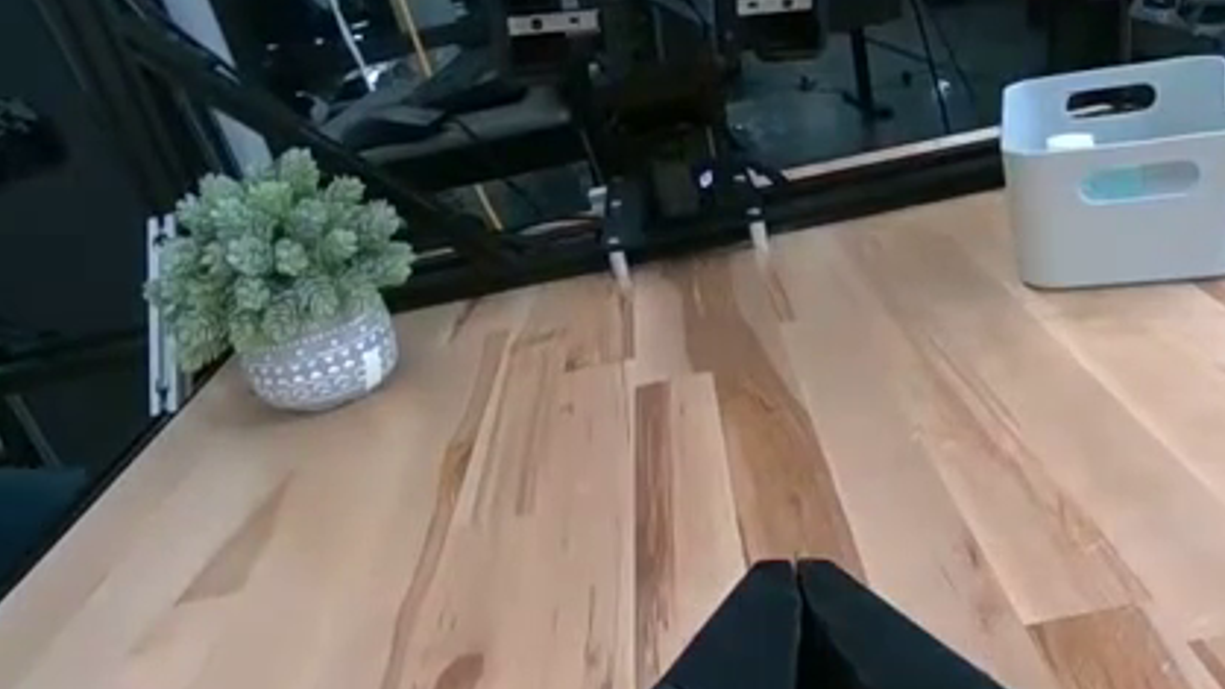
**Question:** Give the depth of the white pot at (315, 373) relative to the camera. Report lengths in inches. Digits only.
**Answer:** 22.2

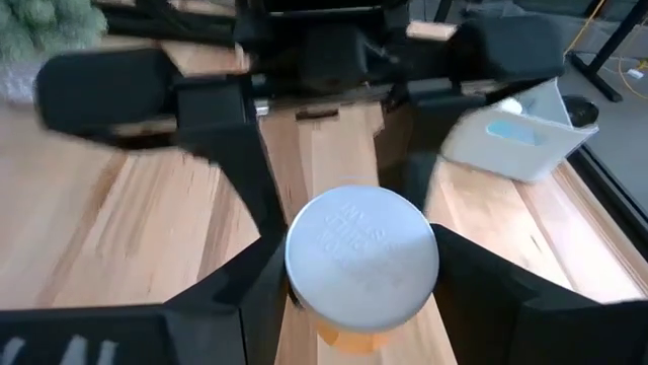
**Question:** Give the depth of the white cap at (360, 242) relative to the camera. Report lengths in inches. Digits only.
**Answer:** 3.7

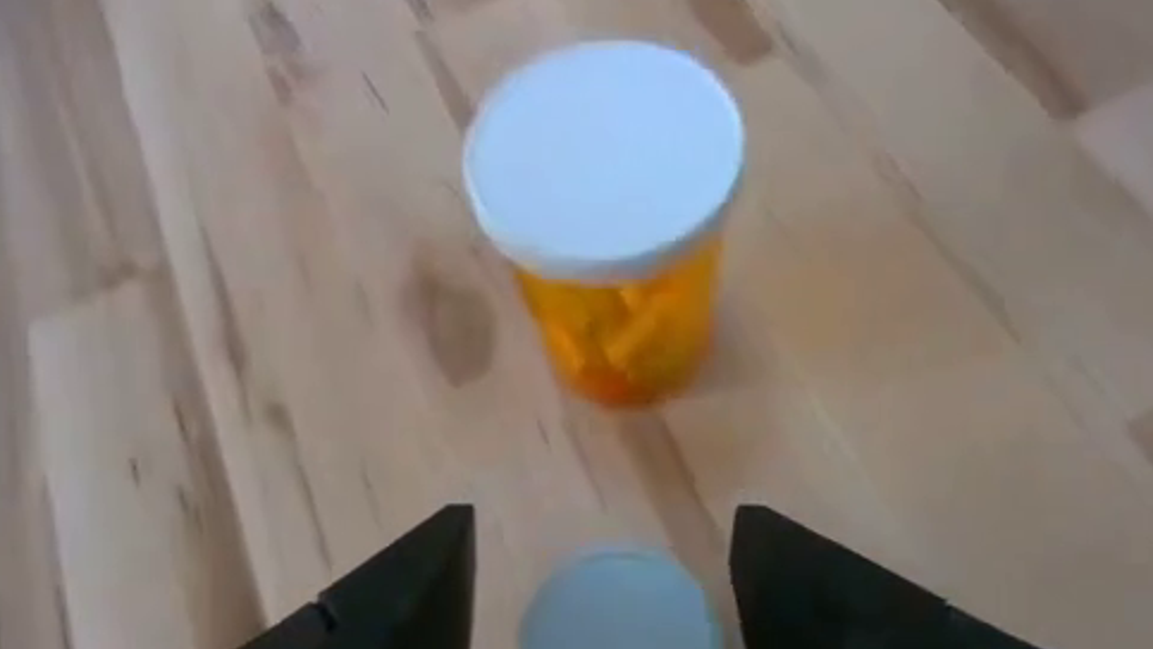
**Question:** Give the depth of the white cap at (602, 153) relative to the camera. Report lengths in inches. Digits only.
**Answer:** 4.8

